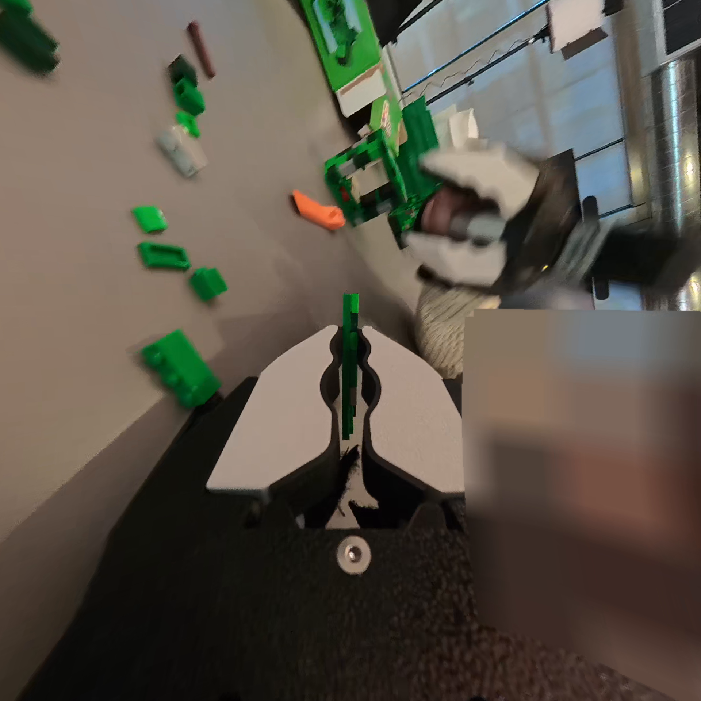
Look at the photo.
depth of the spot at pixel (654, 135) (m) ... 2.67
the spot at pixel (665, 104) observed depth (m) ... 2.50
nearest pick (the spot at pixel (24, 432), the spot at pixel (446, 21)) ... spot at pixel (24, 432)
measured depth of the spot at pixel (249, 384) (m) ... 0.09
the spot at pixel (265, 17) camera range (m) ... 0.27
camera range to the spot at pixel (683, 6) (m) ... 2.18
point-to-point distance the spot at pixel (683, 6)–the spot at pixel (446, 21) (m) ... 2.02
